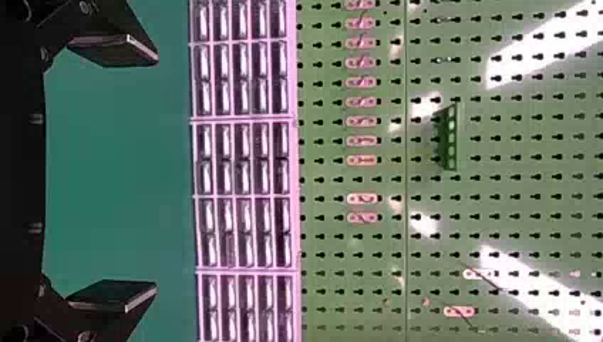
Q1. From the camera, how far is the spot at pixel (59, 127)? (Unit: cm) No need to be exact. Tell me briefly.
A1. Roughly 33 centimetres from the viewpoint.

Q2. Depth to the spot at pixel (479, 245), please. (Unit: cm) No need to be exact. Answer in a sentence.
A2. It's about 78 centimetres away.

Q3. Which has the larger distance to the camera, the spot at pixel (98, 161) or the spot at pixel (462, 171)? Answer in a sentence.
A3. The spot at pixel (462, 171) is further.

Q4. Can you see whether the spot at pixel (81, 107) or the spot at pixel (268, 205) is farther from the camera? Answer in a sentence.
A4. The spot at pixel (268, 205) is farther.

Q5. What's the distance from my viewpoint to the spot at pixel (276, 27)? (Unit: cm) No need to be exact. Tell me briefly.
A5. About 65 centimetres from the camera.

